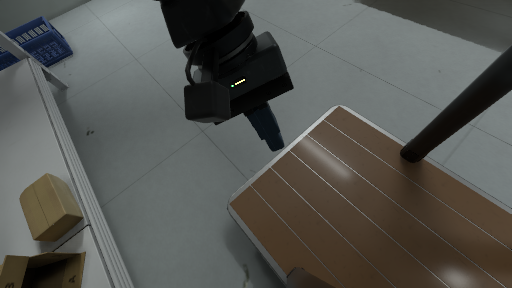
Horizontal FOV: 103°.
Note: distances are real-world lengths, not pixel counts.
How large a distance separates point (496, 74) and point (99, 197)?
125.2 centimetres

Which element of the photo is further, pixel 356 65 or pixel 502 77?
pixel 356 65

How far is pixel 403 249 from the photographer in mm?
529

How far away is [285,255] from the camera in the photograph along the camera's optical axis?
21.90 inches

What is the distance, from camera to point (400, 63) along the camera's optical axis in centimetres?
102.4

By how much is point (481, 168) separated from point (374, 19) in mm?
967

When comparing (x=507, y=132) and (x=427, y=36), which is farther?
(x=427, y=36)

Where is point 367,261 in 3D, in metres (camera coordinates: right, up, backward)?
(0.287, -0.302, -0.526)

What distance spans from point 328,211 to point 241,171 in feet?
1.241

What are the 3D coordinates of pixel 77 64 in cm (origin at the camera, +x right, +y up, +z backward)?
(-121.1, 53.9, -138.9)

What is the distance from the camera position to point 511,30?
3.403 ft

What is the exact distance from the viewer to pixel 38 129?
0.794m

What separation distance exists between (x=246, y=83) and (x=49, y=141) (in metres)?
0.936

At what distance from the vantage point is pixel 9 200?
2.135 ft

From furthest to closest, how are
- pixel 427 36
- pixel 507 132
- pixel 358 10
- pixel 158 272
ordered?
1. pixel 358 10
2. pixel 427 36
3. pixel 507 132
4. pixel 158 272

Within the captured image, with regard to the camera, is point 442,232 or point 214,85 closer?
point 214,85

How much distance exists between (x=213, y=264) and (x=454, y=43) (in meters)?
1.519

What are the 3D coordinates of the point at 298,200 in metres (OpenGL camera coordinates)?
(0.129, -0.172, -0.623)

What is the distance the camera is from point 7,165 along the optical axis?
724mm

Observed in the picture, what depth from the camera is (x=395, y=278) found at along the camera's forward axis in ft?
1.647

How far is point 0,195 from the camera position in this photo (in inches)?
26.17

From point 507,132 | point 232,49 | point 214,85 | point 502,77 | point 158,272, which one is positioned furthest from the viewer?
point 507,132

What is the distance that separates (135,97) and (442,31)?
1.713m
